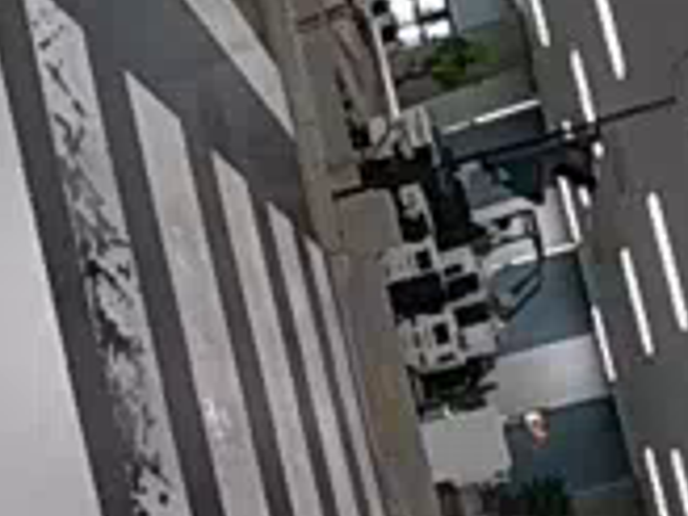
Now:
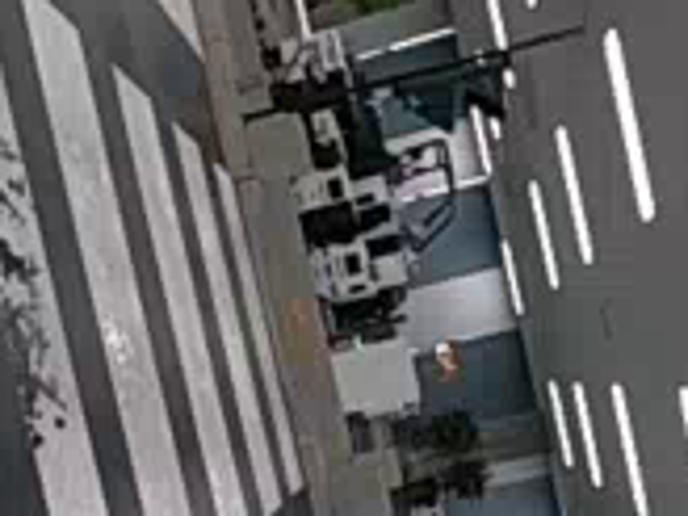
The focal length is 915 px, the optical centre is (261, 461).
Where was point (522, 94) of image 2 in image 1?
[611, 162]
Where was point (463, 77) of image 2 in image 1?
[551, 151]
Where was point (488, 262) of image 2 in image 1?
[579, 329]
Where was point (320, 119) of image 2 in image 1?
[408, 193]
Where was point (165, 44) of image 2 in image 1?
[259, 125]
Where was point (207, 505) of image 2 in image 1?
out of view
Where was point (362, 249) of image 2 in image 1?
[450, 319]
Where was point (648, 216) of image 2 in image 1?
out of view
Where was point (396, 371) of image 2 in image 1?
[486, 439]
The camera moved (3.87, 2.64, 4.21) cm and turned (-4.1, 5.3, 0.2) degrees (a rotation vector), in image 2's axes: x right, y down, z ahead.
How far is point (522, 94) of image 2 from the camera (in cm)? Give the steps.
Same point in image 1: (611, 162)
Lens distortion: small
Corrected for the turn = (611, 162) rotated by (4.1, -5.3, -0.2) degrees = (524, 97)
Shift in y = 97 - 94 = 3 px, too small to triangulate
Depth by eye: about 978.4 cm
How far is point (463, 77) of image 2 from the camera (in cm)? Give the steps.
Same point in image 1: (551, 151)
Lens distortion: small
Corrected for the turn = (551, 151) rotated by (4.1, -5.3, -0.2) degrees = (466, 84)
Shift in y = 84 - 77 = 7 px, too small to triangulate
Depth by eye: about 616.1 cm
